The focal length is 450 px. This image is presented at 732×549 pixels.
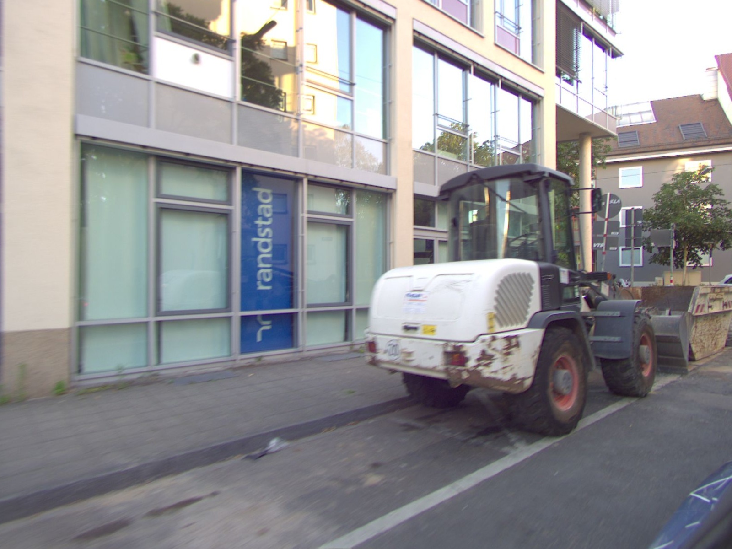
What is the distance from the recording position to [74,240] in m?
5.45

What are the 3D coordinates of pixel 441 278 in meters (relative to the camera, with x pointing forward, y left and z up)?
(4.36, -0.71, -0.03)

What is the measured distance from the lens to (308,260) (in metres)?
8.20

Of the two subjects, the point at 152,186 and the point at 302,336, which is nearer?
the point at 152,186

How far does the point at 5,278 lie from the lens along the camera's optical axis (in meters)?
4.84

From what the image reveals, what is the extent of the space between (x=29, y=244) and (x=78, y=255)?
2.92 feet

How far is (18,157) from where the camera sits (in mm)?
4957

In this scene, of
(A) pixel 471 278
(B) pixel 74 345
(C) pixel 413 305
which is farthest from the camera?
(B) pixel 74 345

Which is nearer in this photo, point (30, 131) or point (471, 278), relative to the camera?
point (471, 278)

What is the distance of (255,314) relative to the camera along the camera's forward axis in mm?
7467

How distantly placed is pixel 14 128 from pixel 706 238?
34.8 m

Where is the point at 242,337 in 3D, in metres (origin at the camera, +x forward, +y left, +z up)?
(7.30, 2.02, -0.99)

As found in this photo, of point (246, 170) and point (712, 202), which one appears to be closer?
point (246, 170)

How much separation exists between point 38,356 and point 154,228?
81.3 inches

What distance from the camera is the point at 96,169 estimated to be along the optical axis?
5863 mm

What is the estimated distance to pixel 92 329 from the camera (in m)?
5.81

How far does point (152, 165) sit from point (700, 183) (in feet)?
107

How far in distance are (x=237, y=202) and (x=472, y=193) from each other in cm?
356

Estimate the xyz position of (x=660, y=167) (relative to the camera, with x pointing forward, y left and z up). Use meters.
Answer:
(34.70, -21.64, 7.61)

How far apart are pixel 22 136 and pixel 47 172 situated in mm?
439

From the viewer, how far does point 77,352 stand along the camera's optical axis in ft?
18.1

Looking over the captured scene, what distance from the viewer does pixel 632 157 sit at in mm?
34880

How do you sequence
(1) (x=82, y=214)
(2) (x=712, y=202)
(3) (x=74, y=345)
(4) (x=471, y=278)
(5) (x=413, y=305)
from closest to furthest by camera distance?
(4) (x=471, y=278), (5) (x=413, y=305), (3) (x=74, y=345), (1) (x=82, y=214), (2) (x=712, y=202)
